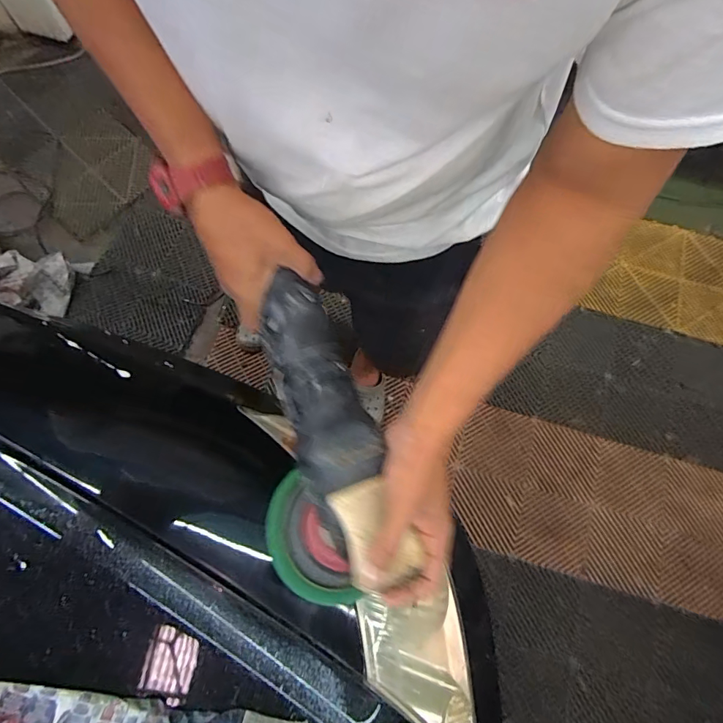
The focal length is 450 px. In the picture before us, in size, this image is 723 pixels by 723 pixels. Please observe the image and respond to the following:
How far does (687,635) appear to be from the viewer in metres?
1.334

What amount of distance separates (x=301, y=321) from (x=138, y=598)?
28.6 cm

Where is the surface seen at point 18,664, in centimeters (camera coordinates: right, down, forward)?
(-26.7, 23.6, 34.7)

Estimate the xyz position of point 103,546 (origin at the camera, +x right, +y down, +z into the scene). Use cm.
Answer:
(-23.0, 16.5, 39.8)

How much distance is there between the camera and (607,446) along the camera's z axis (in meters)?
1.354

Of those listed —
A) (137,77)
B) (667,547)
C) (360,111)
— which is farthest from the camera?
(667,547)

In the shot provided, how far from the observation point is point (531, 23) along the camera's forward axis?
0.704 feet

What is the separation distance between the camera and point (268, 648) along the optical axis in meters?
0.423

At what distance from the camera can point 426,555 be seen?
39.1 centimetres

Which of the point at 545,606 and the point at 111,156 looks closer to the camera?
the point at 545,606

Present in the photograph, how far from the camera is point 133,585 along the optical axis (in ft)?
1.296

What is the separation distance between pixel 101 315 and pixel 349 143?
1367 mm

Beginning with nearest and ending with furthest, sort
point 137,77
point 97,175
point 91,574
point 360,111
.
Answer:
point 360,111 < point 137,77 < point 91,574 < point 97,175

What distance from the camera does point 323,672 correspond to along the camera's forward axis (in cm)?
44.1

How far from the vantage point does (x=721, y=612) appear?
119.6 cm

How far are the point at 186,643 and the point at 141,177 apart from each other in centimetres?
150.4

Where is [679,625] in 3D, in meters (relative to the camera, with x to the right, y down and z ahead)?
(0.955, 0.792, 1.338)

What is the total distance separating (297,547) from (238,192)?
1.149 feet

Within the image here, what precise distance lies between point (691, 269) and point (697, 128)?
1.582 meters

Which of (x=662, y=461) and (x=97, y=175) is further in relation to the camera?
(x=97, y=175)

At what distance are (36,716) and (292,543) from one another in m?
0.226

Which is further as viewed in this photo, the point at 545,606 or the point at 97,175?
the point at 97,175

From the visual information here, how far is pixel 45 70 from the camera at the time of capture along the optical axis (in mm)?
1724
